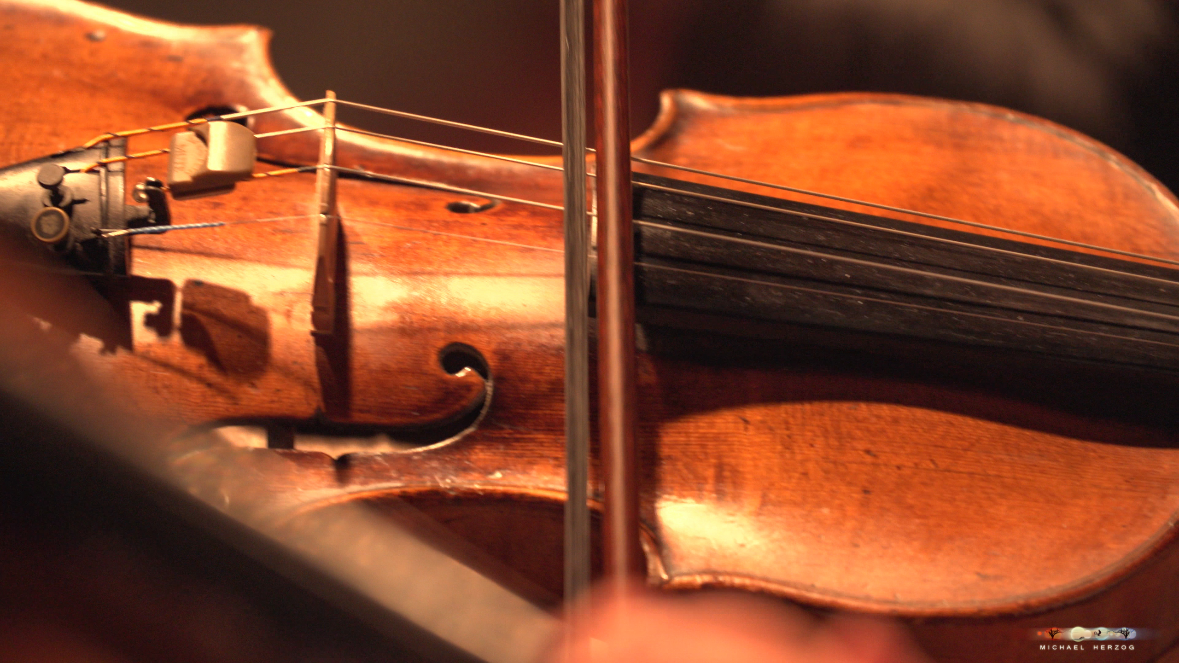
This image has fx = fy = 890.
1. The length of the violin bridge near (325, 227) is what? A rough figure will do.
Approx. 5 centimeters.
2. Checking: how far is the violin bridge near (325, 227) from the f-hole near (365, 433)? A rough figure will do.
Approx. 4 centimeters.
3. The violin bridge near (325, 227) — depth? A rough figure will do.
Approx. 18 centimeters.
